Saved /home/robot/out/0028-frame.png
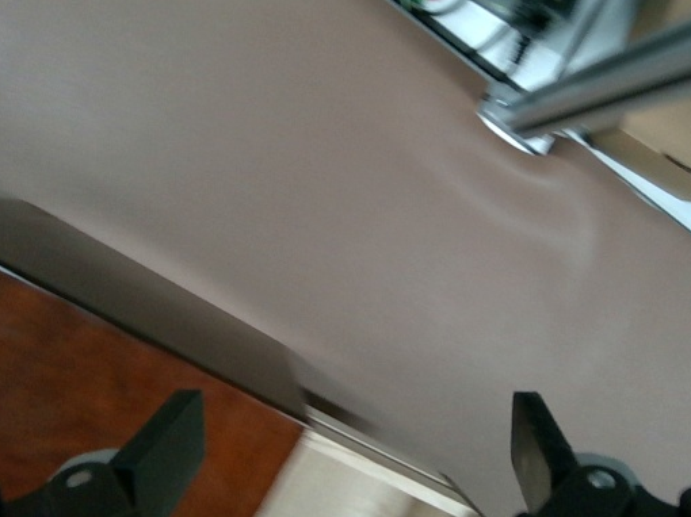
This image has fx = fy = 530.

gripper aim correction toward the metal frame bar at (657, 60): 16.7 cm to the right, 14.4 cm up
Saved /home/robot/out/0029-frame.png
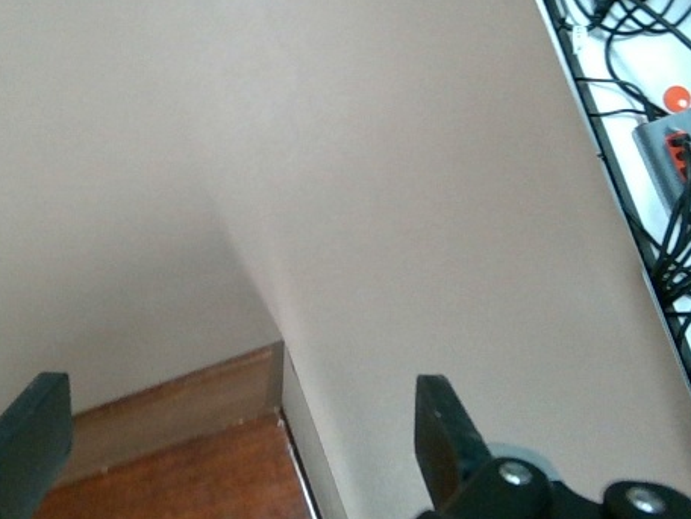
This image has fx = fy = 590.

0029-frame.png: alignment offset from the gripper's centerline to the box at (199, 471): 3.8 cm to the left, 12.7 cm down
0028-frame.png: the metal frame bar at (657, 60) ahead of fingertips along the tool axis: 15.6 cm
